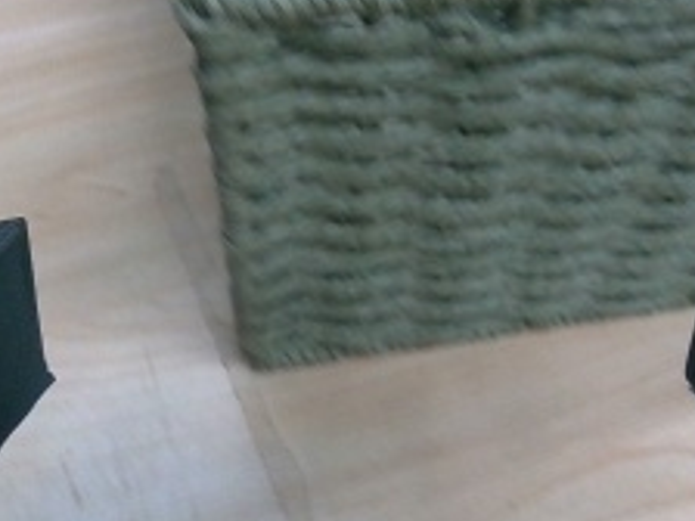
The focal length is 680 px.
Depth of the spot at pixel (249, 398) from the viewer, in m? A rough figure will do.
0.20 meters from the camera.
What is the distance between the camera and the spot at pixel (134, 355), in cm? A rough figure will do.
The depth is 20 centimeters.
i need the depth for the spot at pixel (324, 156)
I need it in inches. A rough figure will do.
I'd estimate 6 inches.
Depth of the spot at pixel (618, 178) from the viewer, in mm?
It's roughly 172 millimeters from the lens.
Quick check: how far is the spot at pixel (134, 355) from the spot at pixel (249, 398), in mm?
39 millimeters or so.
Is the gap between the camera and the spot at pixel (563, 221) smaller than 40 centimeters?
Yes
